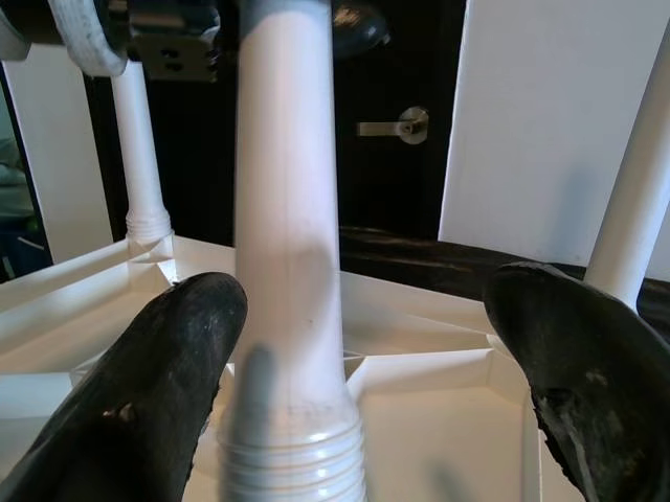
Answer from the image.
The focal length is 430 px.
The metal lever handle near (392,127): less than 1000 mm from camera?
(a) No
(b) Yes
b
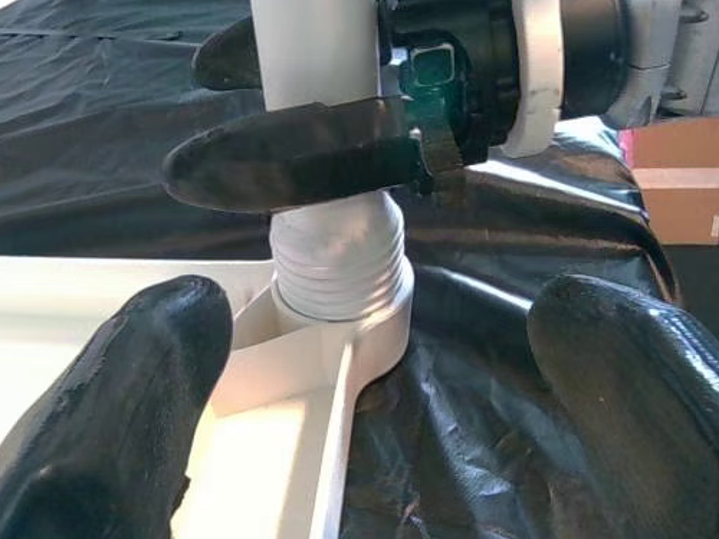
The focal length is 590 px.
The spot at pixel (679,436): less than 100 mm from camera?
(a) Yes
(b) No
a
